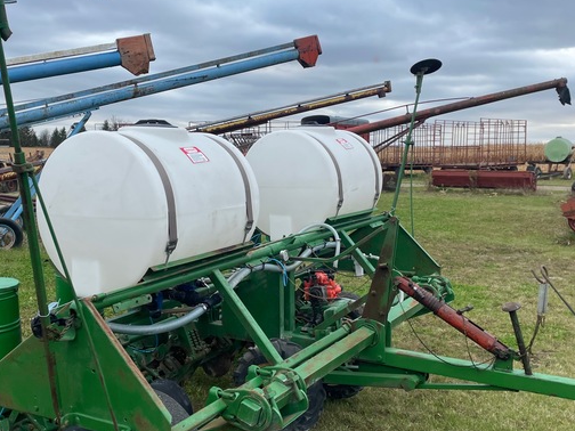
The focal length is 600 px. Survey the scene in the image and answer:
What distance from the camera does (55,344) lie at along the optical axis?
301cm

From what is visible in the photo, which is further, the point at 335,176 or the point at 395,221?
the point at 335,176

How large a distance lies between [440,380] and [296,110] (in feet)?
21.6

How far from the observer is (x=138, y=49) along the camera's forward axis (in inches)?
294

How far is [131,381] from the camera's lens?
2.81 meters

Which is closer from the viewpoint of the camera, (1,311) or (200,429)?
(200,429)

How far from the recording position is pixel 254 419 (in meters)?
2.87

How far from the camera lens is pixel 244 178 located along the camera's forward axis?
4043 mm

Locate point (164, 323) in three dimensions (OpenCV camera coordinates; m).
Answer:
(-0.74, 0.65, 3.59)

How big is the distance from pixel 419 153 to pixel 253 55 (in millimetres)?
26444

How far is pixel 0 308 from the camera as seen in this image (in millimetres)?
3469

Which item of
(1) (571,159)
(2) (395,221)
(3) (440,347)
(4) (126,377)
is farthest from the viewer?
(1) (571,159)

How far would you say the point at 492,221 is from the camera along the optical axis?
15.7 meters

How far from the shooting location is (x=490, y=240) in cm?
1275

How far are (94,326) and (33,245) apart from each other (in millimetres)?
512

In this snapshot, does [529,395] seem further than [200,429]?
Yes

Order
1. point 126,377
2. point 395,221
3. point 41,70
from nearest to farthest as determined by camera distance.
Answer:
point 126,377
point 395,221
point 41,70

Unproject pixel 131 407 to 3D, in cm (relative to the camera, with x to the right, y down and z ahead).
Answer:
(-74, 91, 284)

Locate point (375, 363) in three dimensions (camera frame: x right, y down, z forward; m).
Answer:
(0.60, 1.00, 4.07)

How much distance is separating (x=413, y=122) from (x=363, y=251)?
2033 millimetres

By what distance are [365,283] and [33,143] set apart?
39.9 m

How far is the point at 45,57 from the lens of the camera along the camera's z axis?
25.5ft

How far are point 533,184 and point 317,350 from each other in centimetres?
2340
